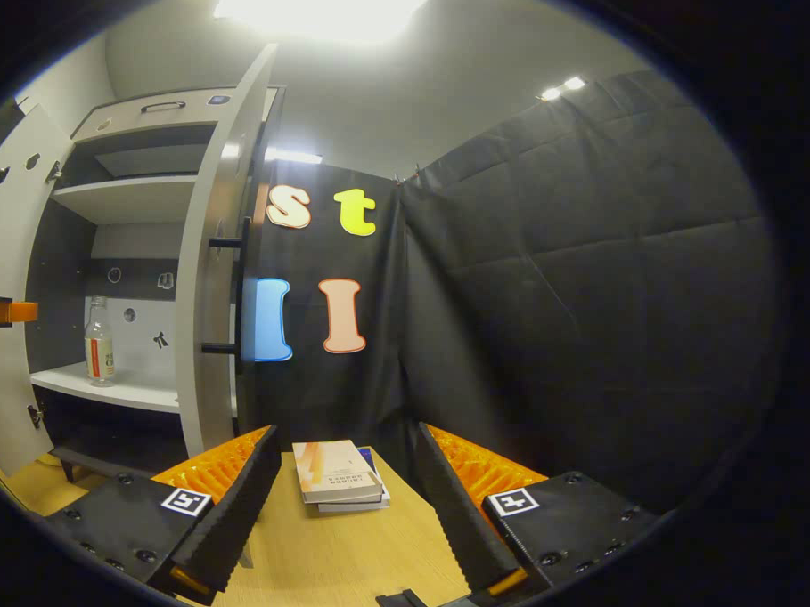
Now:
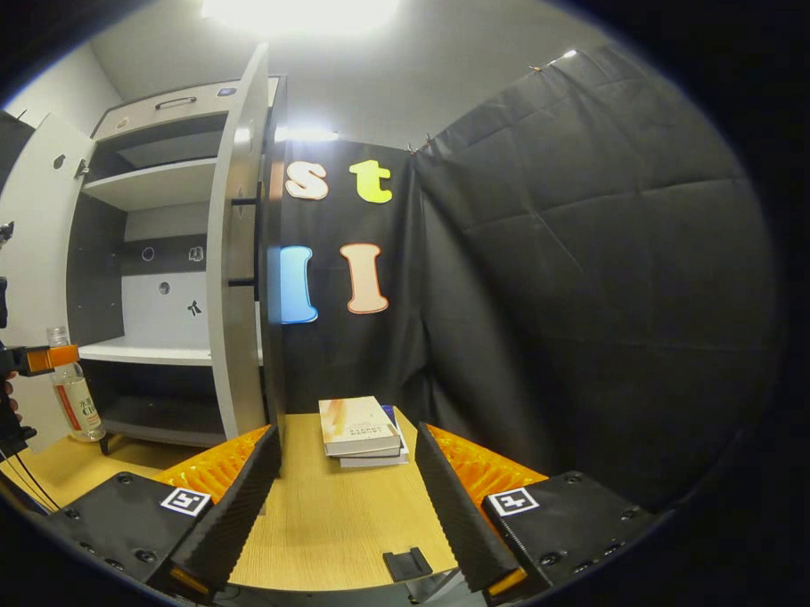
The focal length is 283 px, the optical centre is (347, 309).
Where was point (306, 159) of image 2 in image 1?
[291, 183]
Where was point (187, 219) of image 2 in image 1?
[160, 240]
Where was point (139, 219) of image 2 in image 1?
[109, 235]
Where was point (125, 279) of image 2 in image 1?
[88, 300]
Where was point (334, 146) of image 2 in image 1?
[320, 171]
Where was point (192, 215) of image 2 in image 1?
[166, 236]
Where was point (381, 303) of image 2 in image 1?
[359, 342]
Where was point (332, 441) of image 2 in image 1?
[310, 490]
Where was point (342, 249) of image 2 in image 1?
[321, 284]
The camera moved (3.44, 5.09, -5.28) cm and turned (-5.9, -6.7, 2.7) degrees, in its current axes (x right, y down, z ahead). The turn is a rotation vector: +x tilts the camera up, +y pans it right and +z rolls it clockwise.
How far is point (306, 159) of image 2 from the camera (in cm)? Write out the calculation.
Match in image 1: (291, 183)
Lens distortion: too large to triangulate
Depth by eye ≈ 105.6 cm
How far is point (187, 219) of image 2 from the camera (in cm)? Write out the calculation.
Match in image 1: (160, 240)
Lens distortion: too large to triangulate
Depth by eye ≈ 72.3 cm
